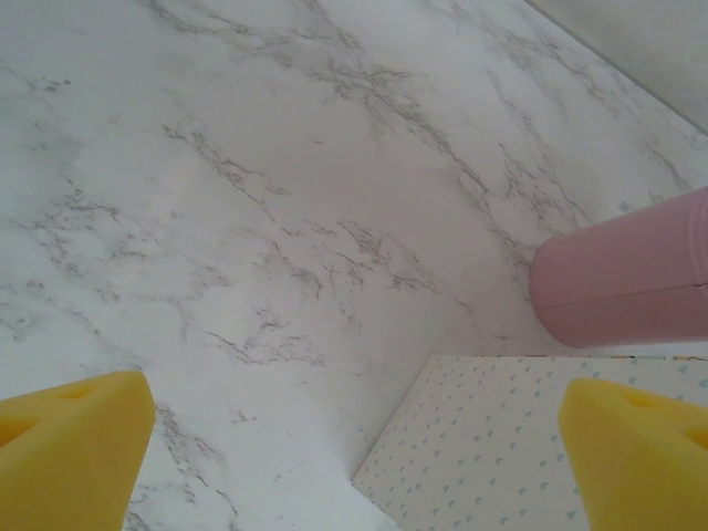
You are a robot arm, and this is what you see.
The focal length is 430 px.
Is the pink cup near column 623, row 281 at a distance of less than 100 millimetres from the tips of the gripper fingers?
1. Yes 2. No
2
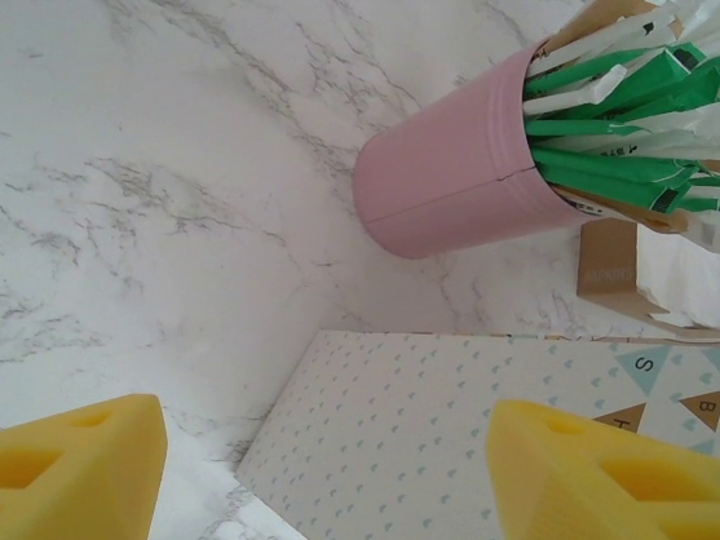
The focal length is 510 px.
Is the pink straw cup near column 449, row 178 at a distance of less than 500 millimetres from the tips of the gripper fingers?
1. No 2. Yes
2
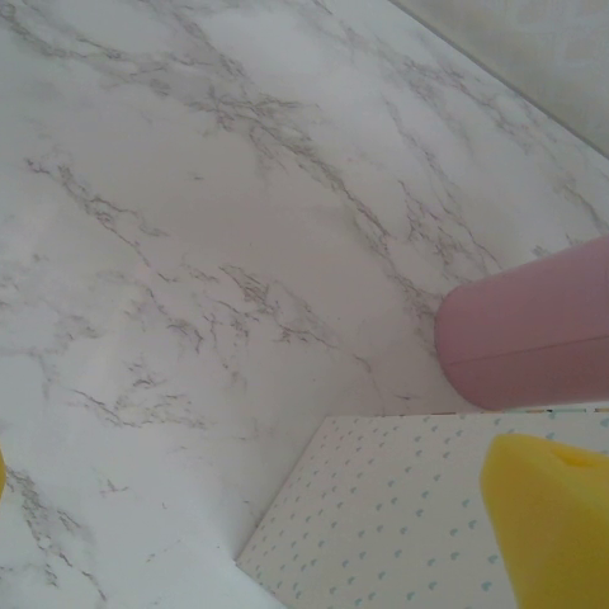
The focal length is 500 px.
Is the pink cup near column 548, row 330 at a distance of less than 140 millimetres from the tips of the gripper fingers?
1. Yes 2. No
2
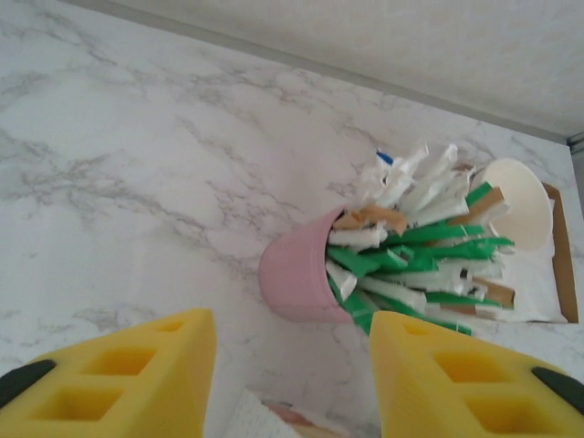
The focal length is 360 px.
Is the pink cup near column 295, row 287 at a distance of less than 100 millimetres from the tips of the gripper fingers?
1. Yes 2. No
2
